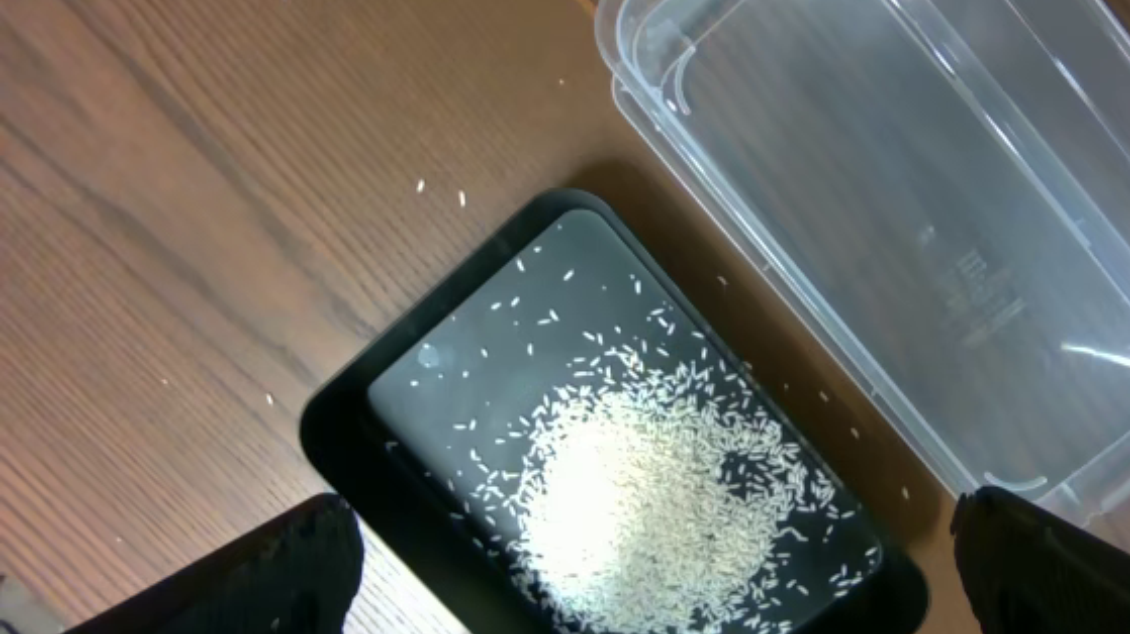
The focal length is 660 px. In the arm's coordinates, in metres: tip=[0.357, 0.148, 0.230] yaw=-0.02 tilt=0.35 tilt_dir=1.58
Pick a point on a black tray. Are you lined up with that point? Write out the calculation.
Black tray: pixel (379, 455)
Going straight down, the gripper lands at: (653, 308)
Offset right in the image: about -0.143 m
Offset up in the image: about -0.081 m
Image right, in the arm's axes = (cos(yaw), sin(yaw)) = (cos(-0.02), sin(-0.02)) = (1.000, -0.020)
Image up, in the arm's axes = (-sin(yaw), cos(yaw)) = (0.020, 1.000)
Move = offset right * image right + offset up * image up = -0.143 * (1.000, -0.020) + (-0.081) * (0.020, 1.000) = (-0.145, -0.078) m
New position = tip + move = (0.357, 0.148) + (-0.145, -0.078) = (0.212, 0.070) m
Distance to move = sqrt((-0.145)^2 + (-0.078)^2) = 0.165 m
Lined up (within 0.02 m)? 0.165 >= 0.02, so no
